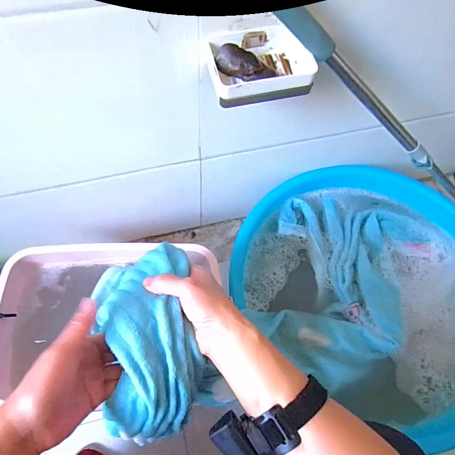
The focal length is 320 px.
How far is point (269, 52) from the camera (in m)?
0.415
